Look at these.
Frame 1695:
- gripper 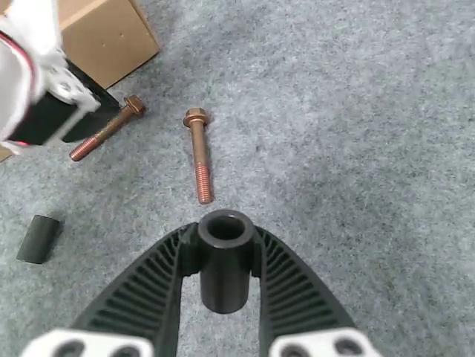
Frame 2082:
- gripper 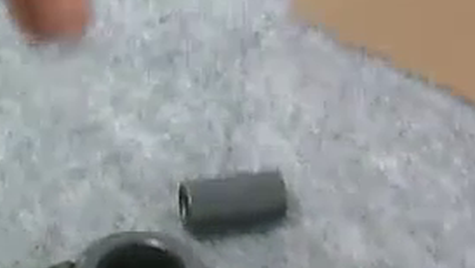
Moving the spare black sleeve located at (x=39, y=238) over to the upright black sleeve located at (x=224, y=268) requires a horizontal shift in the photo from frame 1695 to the right.
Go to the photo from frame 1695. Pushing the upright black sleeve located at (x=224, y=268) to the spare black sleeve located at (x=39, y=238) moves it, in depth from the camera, farther
